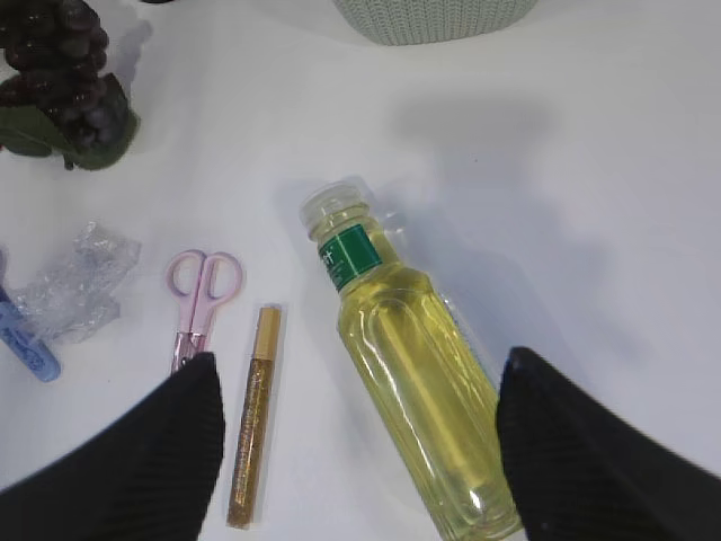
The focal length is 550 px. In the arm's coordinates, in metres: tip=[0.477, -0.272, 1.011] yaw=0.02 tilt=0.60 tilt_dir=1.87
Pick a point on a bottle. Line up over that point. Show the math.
Bottle: pixel (429, 388)
Where the gripper would land: (412, 343)
Error right in the picture ≈ 0.009 m
Error up in the picture ≈ -0.023 m
Picture right, in the arm's axes = (cos(yaw), sin(yaw)) = (cos(0.02), sin(0.02)) = (1.000, 0.020)
Picture up, in the arm's axes = (-sin(yaw), cos(yaw)) = (-0.020, 1.000)
Move = error right × picture right + error up × picture up = 0.009 × (1.000, 0.020) + (-0.023) × (-0.020, 1.000) = (0.009, -0.023) m
New position = tip + move = (0.477, -0.272) + (0.009, -0.023) = (0.486, -0.295) m
Distance to move = √(0.009² + (-0.023)²) = 0.025 m
Lined up before moving (within 0.02 m)? 0.025 ≥ 0.02, so no
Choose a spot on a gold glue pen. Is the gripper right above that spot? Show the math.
Gold glue pen: pixel (254, 422)
Where the gripper would land: (412, 343)
Error right in the picture ≈ -0.099 m
Error up in the picture ≈ -0.048 m
Picture right, in the arm's axes = (cos(yaw), sin(yaw)) = (cos(0.02), sin(0.02)) = (1.000, 0.020)
Picture up, in the arm's axes = (-sin(yaw), cos(yaw)) = (-0.020, 1.000)
Move = error right × picture right + error up × picture up = -0.099 × (1.000, 0.020) + (-0.048) × (-0.020, 1.000) = (-0.098, -0.050) m
New position = tip + move = (0.477, -0.272) + (-0.098, -0.050) = (0.379, -0.322) m
Distance to move = √((-0.098)² + (-0.050)²) = 0.110 m
Lined up (within 0.02 m)? 0.110 ≥ 0.02, so no
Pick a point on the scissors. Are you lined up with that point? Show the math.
Scissors: pixel (198, 303)
Where the gripper would land: (412, 343)
Error right in the picture ≈ -0.143 m
Error up in the picture ≈ 0.025 m
Picture right, in the arm's axes = (cos(yaw), sin(yaw)) = (cos(0.02), sin(0.02)) = (1.000, 0.020)
Picture up, in the arm's axes = (-sin(yaw), cos(yaw)) = (-0.020, 1.000)
Move = error right × picture right + error up × picture up = -0.143 × (1.000, 0.020) + 0.025 × (-0.020, 1.000) = (-0.143, 0.022) m
New position = tip + move = (0.477, -0.272) + (-0.143, 0.022) = (0.334, -0.250) m
Distance to move = √((-0.143)² + 0.022²) = 0.145 m
Lined up (within 0.02 m)? 0.145 ≥ 0.02, so no
